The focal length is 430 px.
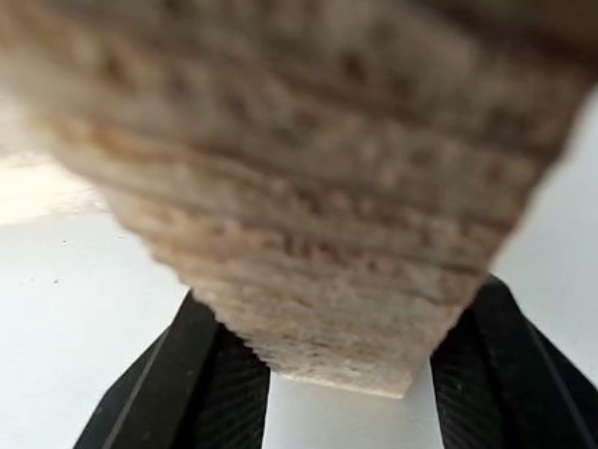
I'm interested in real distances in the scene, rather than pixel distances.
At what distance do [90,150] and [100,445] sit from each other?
0.127 feet

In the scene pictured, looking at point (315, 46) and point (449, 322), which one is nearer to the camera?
point (315, 46)

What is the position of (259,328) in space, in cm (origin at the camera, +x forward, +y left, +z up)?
(6.7, 0.6, -1.6)

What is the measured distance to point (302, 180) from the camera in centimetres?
4.4

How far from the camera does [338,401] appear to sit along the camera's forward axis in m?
0.09

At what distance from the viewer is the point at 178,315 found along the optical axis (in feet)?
0.22

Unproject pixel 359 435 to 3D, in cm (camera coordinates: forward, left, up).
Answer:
(8.8, -1.3, -4.4)

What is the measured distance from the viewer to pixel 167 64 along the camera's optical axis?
3.7 centimetres

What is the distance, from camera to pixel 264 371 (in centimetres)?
7.9

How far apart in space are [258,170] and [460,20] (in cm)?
2.2

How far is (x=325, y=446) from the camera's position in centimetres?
8.8

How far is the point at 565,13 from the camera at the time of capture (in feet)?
0.10

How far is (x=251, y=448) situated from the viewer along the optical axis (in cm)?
7.4

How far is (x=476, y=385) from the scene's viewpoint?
0.197ft

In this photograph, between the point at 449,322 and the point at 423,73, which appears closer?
the point at 423,73

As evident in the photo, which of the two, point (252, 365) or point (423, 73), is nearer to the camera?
point (423, 73)

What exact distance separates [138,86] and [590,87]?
37 mm

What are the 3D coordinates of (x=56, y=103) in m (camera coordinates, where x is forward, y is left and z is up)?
(0.041, 0.021, 0.011)

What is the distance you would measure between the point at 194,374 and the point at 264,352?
0.060 ft
